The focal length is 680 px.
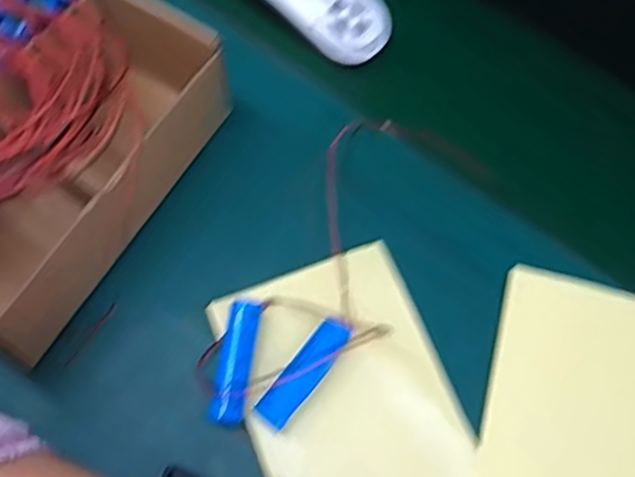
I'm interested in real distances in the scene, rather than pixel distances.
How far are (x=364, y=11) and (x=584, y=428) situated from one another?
0.292m

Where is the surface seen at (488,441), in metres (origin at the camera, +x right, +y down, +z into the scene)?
(0.091, 0.110, 0.371)

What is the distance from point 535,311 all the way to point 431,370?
71 mm

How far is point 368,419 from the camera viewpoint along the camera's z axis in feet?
1.229

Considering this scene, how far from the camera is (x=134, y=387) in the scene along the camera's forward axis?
0.380 metres

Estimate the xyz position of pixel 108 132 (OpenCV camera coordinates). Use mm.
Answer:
(-111, -56, 356)

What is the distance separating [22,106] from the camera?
35.3 cm

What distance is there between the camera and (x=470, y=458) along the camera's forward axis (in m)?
0.365

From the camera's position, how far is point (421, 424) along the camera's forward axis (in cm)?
37.3

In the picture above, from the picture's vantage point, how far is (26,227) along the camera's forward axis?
40.5cm

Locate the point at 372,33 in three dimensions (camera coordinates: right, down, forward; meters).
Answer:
(0.036, -0.137, 0.461)

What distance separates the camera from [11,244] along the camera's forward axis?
0.402 m

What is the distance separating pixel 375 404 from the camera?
377mm

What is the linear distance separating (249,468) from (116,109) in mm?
203

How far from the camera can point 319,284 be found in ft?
1.282

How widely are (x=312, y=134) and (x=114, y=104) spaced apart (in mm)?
148

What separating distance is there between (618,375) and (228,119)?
0.913ft

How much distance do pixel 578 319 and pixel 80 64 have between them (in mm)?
309
